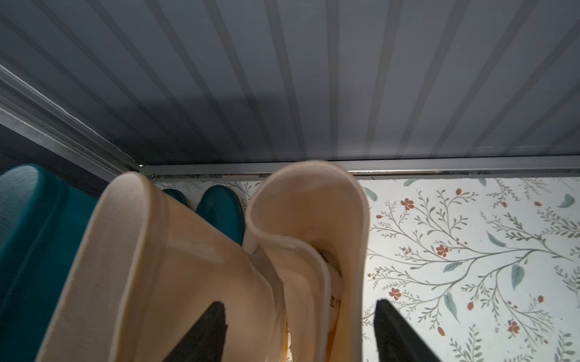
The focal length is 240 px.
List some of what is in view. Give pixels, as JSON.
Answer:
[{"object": "beige boot", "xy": [311, 229]}]

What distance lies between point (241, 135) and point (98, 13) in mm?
214

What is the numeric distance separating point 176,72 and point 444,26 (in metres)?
0.30

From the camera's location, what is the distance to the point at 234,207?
0.38m

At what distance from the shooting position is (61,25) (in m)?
0.26

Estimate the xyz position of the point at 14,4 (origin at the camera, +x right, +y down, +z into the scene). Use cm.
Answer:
(-26.9, -16.3, 23.8)

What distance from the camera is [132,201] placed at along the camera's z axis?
0.13 metres

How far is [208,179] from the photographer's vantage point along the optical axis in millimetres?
463

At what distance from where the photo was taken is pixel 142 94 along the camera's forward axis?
33.5cm

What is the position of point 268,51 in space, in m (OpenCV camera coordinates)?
(-0.024, -0.134, 0.260)

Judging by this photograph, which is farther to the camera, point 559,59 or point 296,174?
point 559,59

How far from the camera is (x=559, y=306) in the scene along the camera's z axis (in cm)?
28.5

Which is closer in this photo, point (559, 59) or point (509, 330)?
point (559, 59)

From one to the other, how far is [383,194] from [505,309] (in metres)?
0.20

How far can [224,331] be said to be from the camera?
0.323ft

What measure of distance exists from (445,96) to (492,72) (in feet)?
0.16

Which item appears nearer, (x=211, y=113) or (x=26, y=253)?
(x=26, y=253)

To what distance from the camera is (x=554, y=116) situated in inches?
12.00
